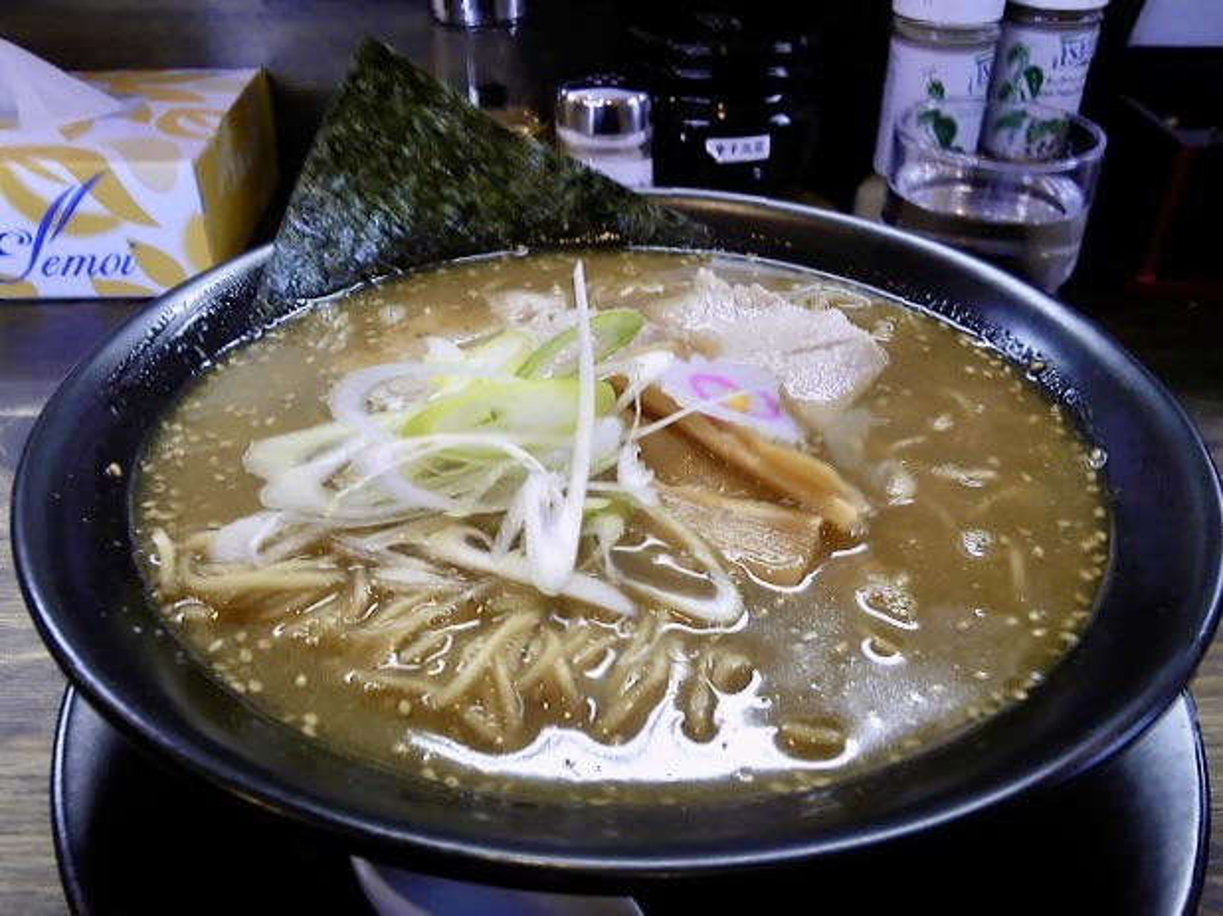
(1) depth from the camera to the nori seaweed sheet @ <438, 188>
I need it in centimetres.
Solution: 44.5
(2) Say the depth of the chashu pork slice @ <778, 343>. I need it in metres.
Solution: 0.415
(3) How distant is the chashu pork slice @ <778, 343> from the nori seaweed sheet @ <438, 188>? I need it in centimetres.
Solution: 9.8
